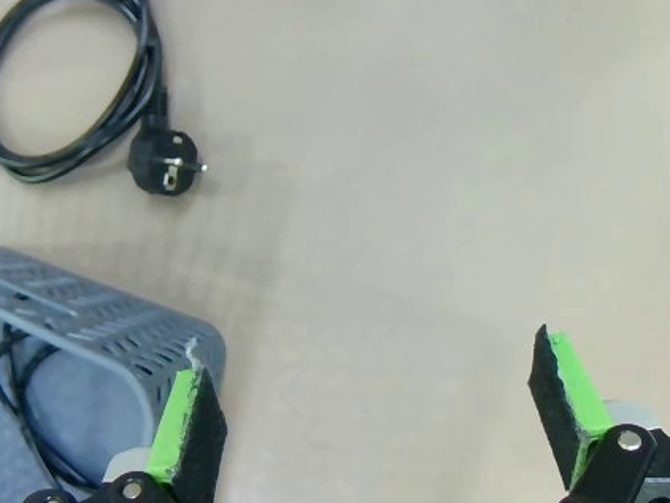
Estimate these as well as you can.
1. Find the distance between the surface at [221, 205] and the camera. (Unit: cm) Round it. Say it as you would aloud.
Thirty-four centimetres
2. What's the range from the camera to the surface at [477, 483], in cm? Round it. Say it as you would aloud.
Thirty-three centimetres
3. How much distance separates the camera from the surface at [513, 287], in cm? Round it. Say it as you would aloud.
Thirty-two centimetres
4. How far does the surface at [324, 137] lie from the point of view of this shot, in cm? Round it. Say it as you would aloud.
Thirty-three centimetres
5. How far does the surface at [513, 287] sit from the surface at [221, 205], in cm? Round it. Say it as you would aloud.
Eighteen centimetres
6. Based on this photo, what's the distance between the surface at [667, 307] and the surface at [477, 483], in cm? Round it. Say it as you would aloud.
Sixteen centimetres
